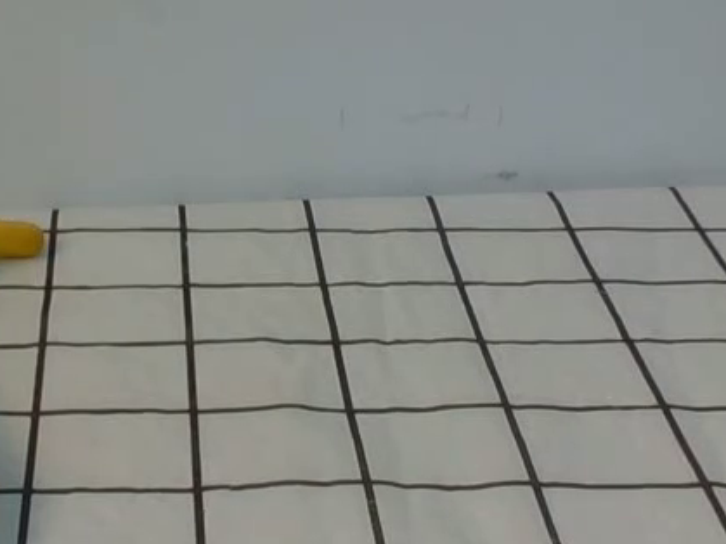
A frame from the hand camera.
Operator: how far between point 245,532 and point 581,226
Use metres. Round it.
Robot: 0.23 meters.
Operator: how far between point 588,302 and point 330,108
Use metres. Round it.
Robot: 0.12 meters.
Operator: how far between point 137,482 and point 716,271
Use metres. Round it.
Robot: 0.24 meters.
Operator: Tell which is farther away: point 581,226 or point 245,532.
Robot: Point 581,226.
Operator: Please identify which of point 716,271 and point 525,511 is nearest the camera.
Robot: Point 525,511.
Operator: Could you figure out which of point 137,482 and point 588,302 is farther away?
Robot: Point 588,302.
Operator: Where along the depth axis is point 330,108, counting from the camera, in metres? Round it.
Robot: 0.59 meters.
